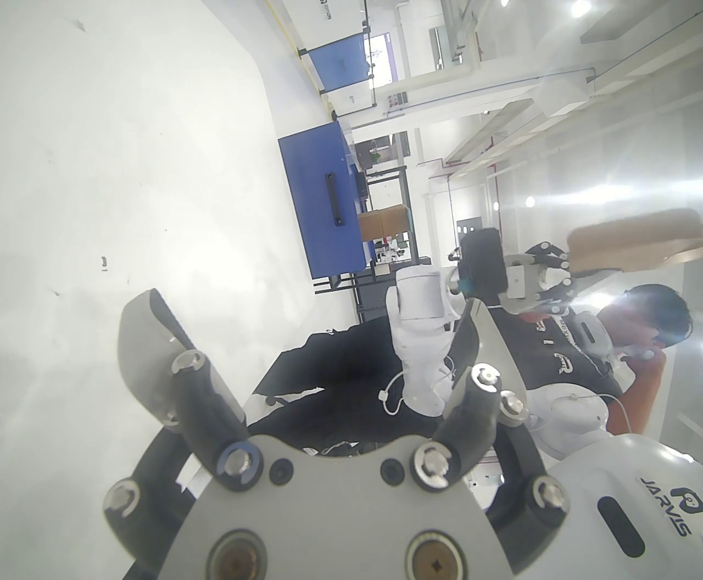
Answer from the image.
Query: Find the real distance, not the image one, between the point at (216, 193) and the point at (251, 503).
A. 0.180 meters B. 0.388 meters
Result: B. 0.388 meters
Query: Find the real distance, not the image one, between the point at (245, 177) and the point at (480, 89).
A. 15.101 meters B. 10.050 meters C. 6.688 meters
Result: C. 6.688 meters
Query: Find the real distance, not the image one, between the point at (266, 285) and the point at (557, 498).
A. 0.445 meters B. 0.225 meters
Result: A. 0.445 meters
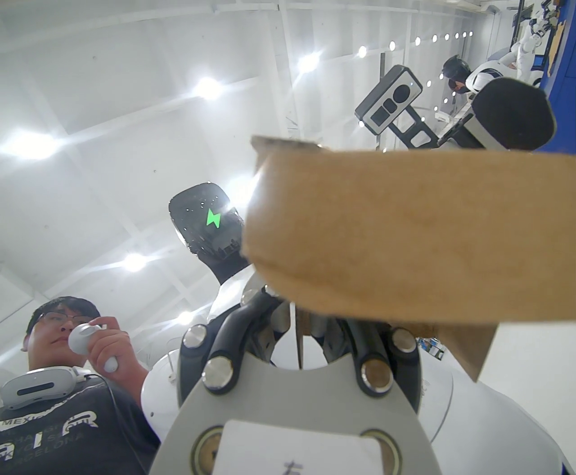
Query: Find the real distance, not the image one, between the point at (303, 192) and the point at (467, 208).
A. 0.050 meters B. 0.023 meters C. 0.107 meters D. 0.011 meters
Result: A. 0.050 meters
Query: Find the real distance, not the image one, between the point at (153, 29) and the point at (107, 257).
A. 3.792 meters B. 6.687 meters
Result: A. 3.792 meters
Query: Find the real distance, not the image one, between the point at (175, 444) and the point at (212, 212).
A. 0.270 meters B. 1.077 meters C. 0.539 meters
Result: C. 0.539 meters
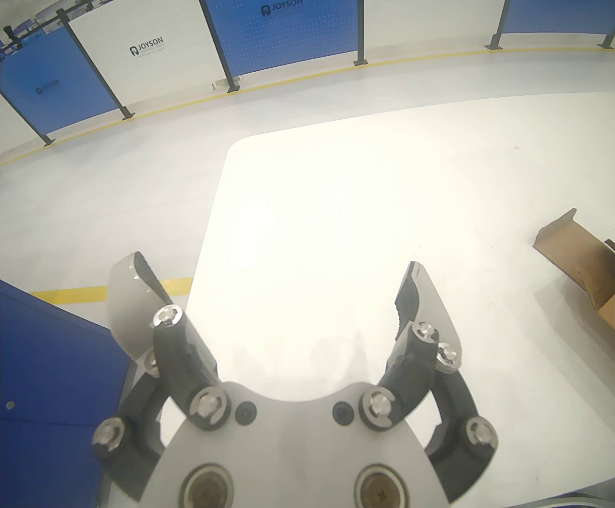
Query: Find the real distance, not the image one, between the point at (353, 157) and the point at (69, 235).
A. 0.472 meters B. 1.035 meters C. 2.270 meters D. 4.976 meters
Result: C. 2.270 meters
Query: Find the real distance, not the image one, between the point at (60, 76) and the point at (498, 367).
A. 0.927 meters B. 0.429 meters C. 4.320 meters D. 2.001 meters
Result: C. 4.320 meters
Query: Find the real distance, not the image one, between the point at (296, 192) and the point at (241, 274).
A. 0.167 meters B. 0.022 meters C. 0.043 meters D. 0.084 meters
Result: A. 0.167 meters
